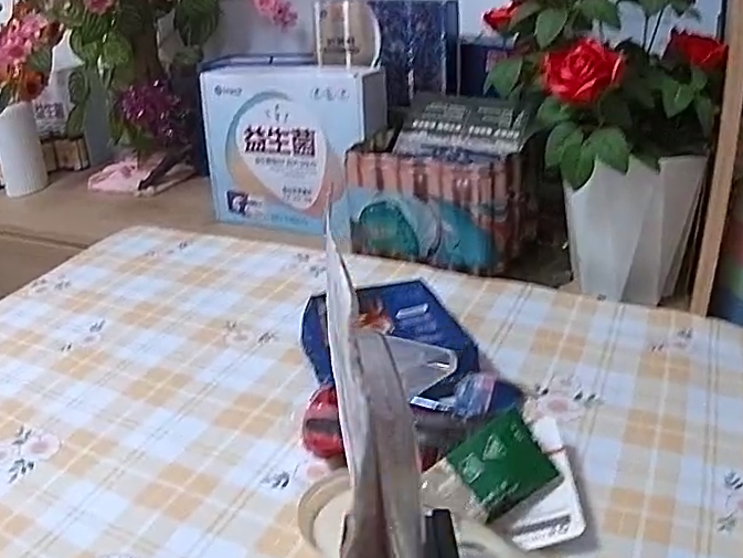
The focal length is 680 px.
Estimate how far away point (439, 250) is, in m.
0.801
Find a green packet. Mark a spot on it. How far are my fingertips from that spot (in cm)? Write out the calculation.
Where the fingertips would meet: pixel (399, 556), depth ≈ 12.9 cm
Green packet: pixel (499, 465), depth ≈ 42.2 cm
Ahead = object depth − fingertip depth = 42.2 − 12.9 = 29.3 cm
Right of the fingertips ≈ 6.5 cm
Down from the fingertips ≈ 2.4 cm
Distance = √(ahead² + right² + down²) = √(29.3² + 6.5² + 2.4²) = 30.1 cm
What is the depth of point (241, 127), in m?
0.928
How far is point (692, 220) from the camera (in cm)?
71.7
